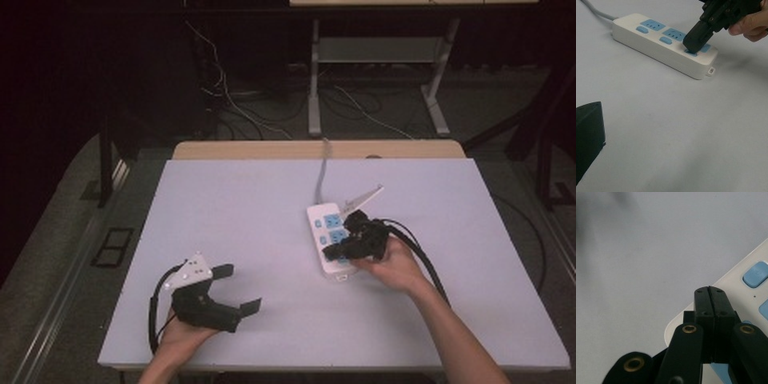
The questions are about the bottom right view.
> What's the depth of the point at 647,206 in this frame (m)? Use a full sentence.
Measured from the camera, the point at 647,206 is 0.21 m away.
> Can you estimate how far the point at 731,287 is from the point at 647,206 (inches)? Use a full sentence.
The point at 647,206 and the point at 731,287 are 6 in apart.
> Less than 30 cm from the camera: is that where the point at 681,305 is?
yes
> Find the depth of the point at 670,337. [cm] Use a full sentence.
Looking through the camera, the point at 670,337 is about 9 cm away.
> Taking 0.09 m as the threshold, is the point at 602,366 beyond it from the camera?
yes
